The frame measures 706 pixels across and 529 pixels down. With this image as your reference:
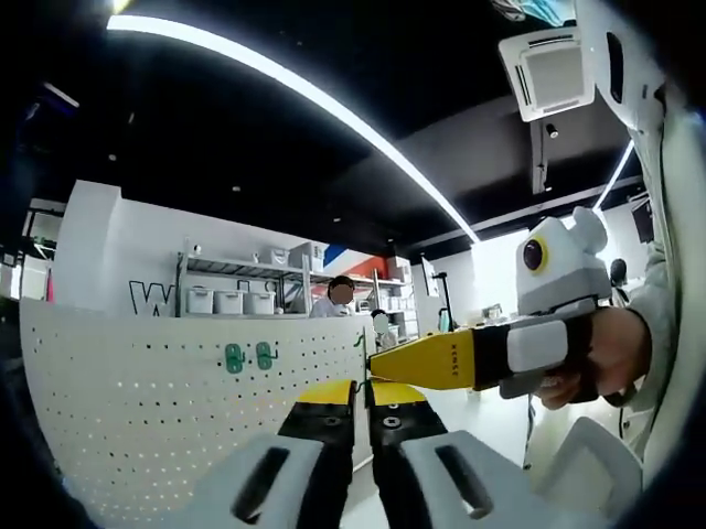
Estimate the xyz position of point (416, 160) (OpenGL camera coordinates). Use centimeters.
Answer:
(76.2, 140.5, -271.2)

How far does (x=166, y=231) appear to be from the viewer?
2.019 metres

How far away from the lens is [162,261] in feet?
6.374

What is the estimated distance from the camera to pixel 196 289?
69.40 inches

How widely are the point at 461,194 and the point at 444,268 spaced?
2601 mm

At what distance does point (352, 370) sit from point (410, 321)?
15.380 ft

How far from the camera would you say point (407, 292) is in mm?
4993

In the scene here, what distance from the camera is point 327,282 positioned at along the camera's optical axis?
3.552 metres

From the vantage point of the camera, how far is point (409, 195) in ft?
11.611

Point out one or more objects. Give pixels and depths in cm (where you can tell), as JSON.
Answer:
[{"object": "long bright light strip", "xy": [302, 87], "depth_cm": 115.0}, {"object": "hook", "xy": [364, 354]}, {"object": "air vent", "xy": [557, 72]}]

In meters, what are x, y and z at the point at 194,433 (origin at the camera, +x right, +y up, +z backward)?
(-0.215, -0.218, -0.193)

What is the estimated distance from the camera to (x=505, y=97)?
5.265ft

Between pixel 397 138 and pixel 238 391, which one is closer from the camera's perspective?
pixel 238 391

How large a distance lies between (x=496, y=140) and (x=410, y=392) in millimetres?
3346

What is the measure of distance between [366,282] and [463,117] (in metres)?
2.943

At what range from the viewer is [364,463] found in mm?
401

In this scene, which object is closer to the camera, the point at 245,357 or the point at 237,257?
the point at 245,357

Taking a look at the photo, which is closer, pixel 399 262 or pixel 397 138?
pixel 397 138
